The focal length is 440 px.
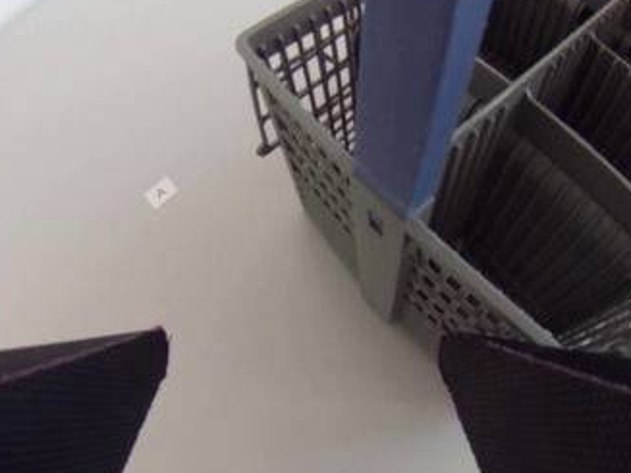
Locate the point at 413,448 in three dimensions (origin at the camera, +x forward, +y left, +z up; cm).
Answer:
(18.2, -4.6, -9.8)

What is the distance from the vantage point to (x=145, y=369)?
95 mm

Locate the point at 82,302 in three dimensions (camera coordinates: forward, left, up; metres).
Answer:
(0.229, 0.137, -0.039)

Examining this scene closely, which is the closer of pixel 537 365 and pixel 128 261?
pixel 537 365

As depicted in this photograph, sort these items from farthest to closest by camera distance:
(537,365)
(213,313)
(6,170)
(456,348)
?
(6,170) > (213,313) > (456,348) > (537,365)

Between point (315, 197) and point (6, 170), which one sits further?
point (6, 170)

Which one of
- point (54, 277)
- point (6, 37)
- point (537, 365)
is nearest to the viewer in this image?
point (537, 365)

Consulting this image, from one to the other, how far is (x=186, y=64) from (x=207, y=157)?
93mm

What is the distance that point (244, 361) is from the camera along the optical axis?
20.7 cm

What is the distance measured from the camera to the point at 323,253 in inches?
8.89

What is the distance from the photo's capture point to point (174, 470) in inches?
7.37

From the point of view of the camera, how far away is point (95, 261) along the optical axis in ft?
0.786

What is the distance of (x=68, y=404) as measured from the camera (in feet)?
0.209

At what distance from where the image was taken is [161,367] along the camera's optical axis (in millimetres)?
104

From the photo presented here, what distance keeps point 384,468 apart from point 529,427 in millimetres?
130

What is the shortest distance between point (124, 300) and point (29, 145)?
172 mm

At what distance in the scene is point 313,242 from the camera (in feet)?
0.751

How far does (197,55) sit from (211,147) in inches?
3.67

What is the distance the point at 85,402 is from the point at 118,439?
0.016 meters

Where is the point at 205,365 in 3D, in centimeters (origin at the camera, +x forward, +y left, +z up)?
(20.8, 5.5, -6.5)

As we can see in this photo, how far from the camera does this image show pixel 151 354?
0.099m

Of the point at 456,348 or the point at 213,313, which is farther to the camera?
the point at 213,313

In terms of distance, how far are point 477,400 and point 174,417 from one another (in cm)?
16.0
